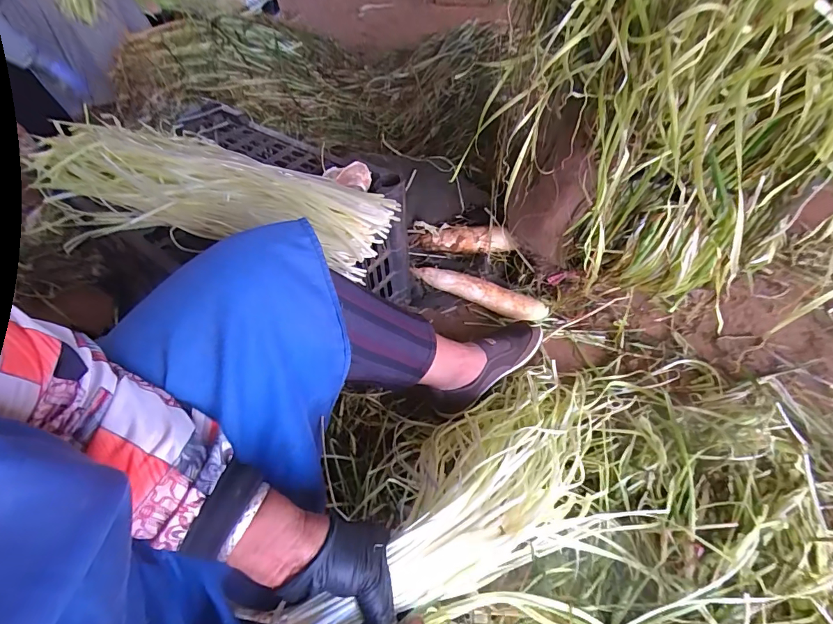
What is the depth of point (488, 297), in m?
0.819
